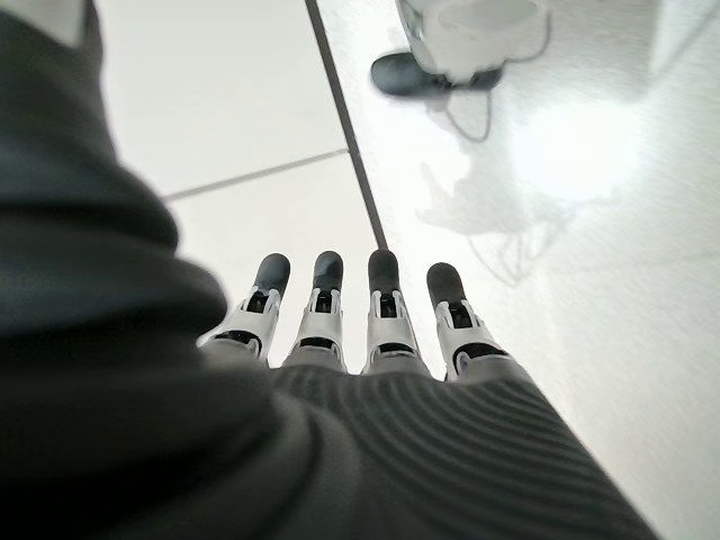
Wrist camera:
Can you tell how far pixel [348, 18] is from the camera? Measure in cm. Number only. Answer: 54
